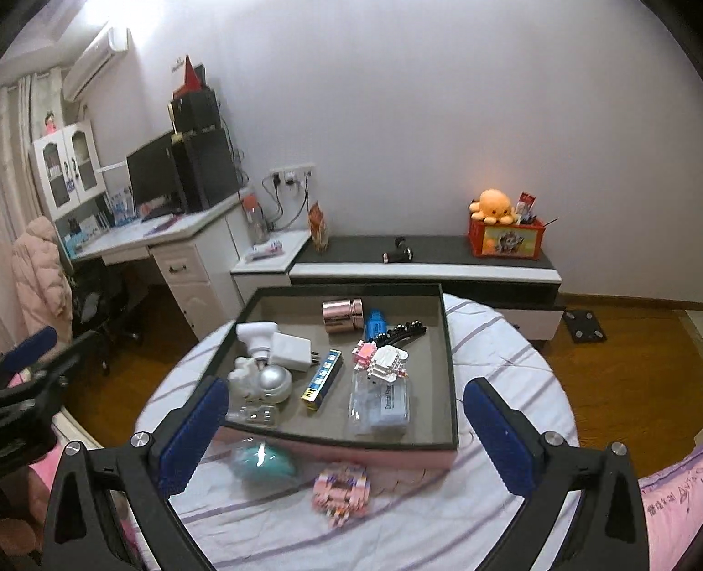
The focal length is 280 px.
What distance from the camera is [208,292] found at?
113.7 cm

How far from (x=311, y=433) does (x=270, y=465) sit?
7.0 centimetres

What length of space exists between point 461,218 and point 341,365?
45.34 inches

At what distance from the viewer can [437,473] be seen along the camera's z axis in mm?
217

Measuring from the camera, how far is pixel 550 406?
0.244 meters

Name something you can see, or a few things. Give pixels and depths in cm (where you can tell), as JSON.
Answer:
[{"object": "blue box", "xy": [322, 382], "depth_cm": 30.4}, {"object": "pink block toy", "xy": [341, 492], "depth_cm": 19.8}, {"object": "teal case", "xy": [263, 462], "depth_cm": 20.7}, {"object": "dark-rimmed tray", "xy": [450, 353], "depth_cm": 27.3}, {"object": "clear floss box", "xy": [386, 405]}, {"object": "white adapter", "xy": [291, 350], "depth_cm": 33.2}]

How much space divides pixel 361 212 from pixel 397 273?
1.438ft

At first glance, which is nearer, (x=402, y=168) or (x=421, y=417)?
(x=421, y=417)

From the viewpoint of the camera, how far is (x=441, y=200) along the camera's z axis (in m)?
1.245

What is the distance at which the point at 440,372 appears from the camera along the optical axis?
312mm

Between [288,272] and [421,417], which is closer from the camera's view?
[421,417]

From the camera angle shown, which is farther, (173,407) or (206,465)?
(173,407)

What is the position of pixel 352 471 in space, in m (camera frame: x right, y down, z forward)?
(0.002, 0.168, 0.216)

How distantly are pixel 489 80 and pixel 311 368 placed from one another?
1303 mm

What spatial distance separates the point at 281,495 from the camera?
0.697 ft

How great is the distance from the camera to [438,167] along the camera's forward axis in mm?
1161

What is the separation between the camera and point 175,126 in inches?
37.08

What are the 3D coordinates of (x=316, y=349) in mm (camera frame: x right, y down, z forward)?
(-48, 87, 376)
